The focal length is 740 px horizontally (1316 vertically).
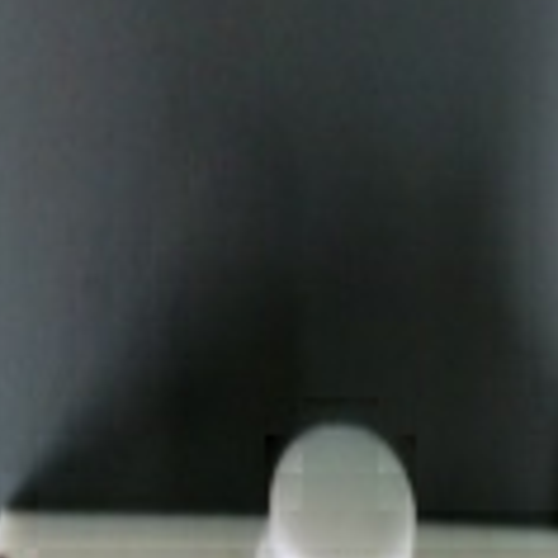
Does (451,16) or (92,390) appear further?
(92,390)

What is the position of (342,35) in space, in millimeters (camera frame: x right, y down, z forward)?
(10, -22, 117)

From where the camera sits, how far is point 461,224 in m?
0.125

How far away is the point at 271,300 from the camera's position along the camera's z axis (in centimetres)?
13.0

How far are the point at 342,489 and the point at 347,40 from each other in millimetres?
40

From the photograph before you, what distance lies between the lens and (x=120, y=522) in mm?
141

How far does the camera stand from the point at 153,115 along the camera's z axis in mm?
122

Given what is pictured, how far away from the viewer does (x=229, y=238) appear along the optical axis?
0.127 m

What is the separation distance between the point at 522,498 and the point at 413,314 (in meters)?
0.032

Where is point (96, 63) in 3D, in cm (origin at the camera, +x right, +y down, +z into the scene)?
(-2.8, -1.9, 12.0)

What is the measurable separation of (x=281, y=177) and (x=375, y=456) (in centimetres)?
3.2

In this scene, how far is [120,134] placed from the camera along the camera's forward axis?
12.3 centimetres

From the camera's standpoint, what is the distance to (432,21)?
11.6cm

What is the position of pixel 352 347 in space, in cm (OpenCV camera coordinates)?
(1.3, 0.7, 13.2)

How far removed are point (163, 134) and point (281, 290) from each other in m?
0.025

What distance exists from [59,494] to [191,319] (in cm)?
3.2

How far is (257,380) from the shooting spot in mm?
134

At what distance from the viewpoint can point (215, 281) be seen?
129 mm

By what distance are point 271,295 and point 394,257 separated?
0.022 meters

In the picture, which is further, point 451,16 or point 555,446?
point 555,446
